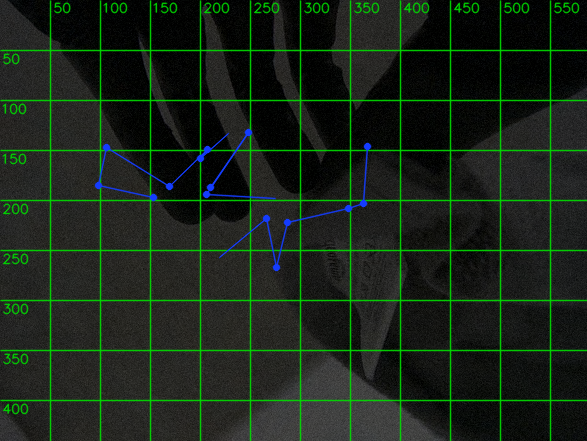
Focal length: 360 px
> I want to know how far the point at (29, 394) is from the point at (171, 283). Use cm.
Best guess: 25.5 cm.
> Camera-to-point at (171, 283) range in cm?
I'd estimate 58.0 cm.
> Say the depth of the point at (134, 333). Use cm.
Around 56.6 cm.
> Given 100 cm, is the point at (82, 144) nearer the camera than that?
Yes
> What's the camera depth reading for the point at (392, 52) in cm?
The point at (392, 52) sits about 69.3 cm away.
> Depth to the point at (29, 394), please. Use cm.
About 53.0 cm.
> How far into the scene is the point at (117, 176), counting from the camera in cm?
Maybe 56.7 cm.
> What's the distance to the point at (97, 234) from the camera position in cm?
Depth: 55.8 cm.
